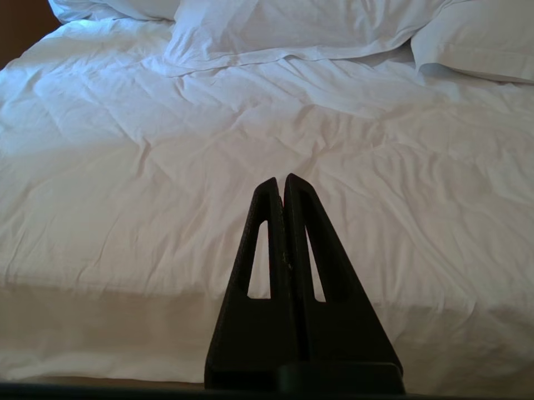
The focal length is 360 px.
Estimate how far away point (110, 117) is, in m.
0.745
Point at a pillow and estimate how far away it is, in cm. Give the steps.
Pixel: (238, 32)
Edge pixels: (172, 36), (410, 36)
Size in pixels = 410 - 172 = 238 px
True size ≈ 60.7 cm
Distance from the camera = focal length * true size / size in pixels = 360 * 60.7 / 238 = 91.8 cm
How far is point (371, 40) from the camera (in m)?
0.900
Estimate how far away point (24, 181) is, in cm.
60.2
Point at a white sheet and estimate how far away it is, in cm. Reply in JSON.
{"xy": [77, 179], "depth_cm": 60.3}
